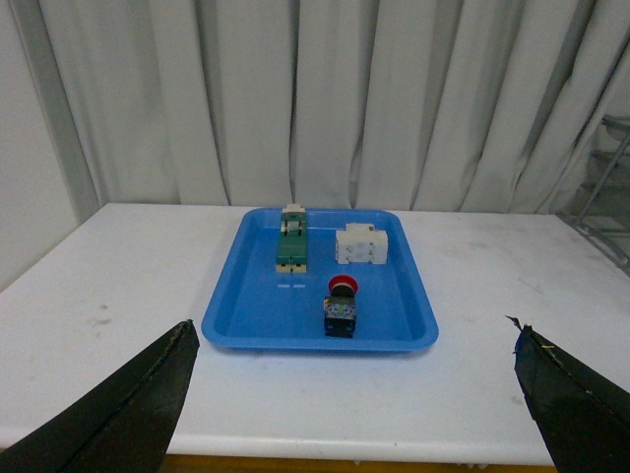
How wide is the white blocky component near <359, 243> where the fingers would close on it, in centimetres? Around 7.5 centimetres
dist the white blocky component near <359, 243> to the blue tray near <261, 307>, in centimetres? Around 17.3 centimetres
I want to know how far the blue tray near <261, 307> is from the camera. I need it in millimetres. Around 506 millimetres
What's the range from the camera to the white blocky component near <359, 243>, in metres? Around 0.577 metres
